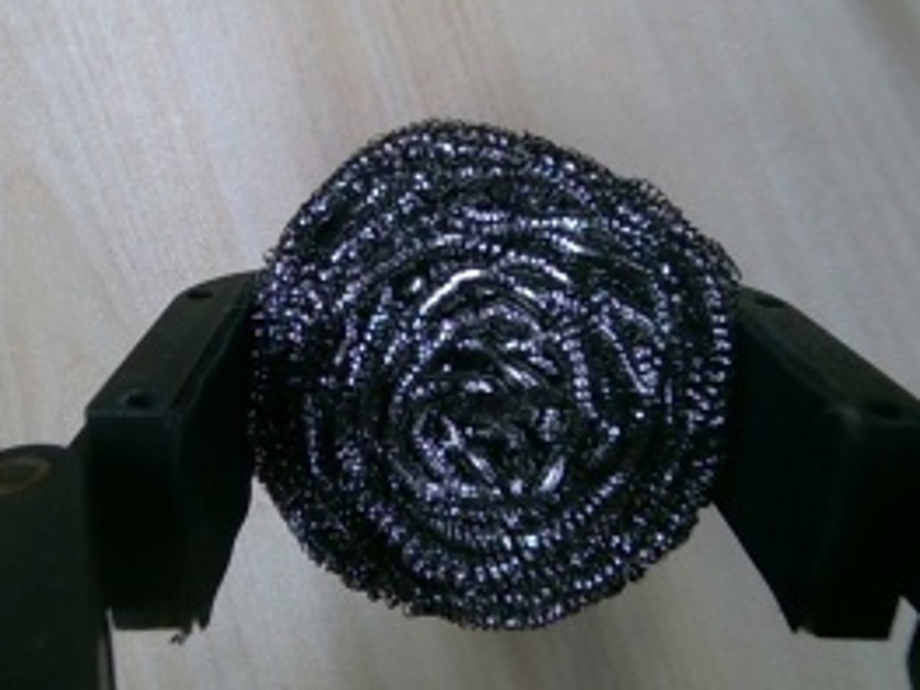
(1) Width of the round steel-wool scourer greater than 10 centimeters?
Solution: No.
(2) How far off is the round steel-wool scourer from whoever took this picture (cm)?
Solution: Roughly 6.7 centimeters.
